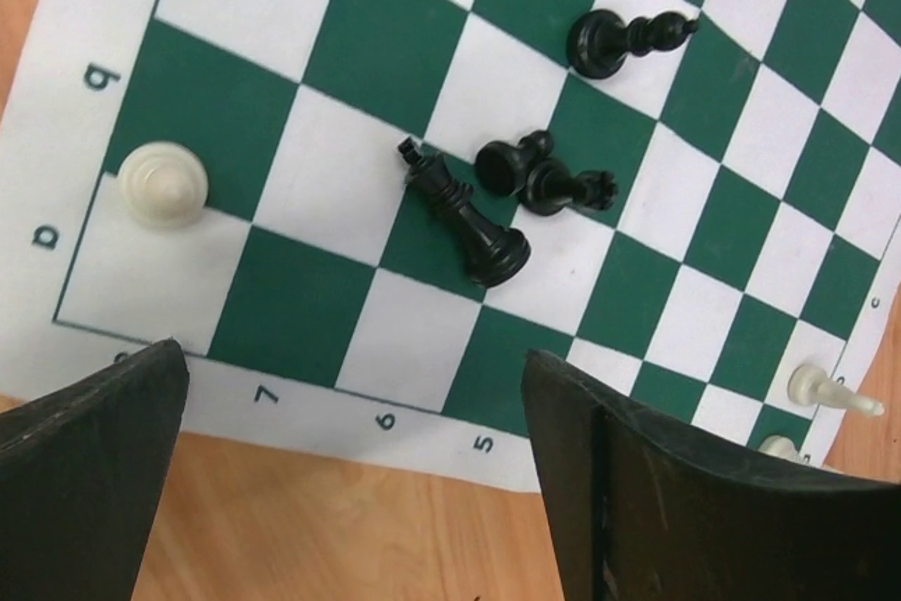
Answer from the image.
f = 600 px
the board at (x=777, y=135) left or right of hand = Right.
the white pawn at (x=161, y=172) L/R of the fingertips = Left.
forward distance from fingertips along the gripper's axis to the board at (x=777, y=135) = 4 inches.
